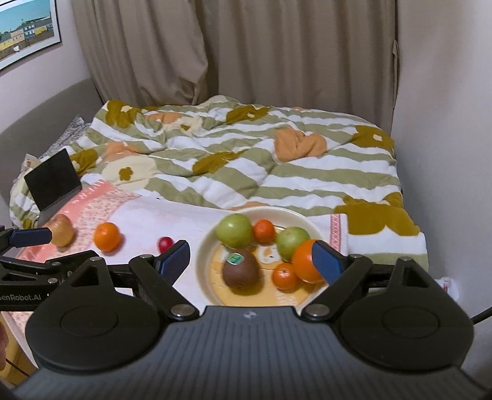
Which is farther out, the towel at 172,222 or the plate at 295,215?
the towel
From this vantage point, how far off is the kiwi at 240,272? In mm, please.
289 millimetres
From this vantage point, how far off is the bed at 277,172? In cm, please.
83.4 centimetres
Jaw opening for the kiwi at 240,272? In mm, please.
53 millimetres
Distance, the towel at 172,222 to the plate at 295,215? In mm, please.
233 millimetres
